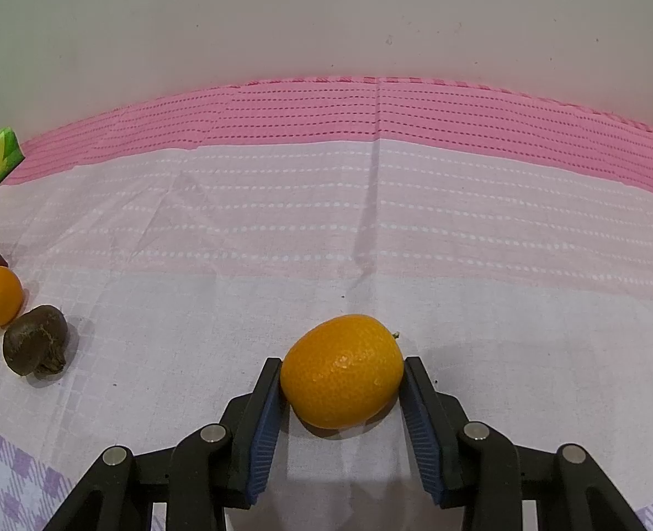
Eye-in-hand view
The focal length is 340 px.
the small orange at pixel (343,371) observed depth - 0.095 metres
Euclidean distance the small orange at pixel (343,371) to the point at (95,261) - 0.171 metres
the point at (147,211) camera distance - 0.203 metres
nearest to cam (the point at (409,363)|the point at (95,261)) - the point at (409,363)
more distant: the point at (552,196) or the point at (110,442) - the point at (552,196)
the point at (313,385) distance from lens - 0.095 metres
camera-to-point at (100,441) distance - 0.105 metres
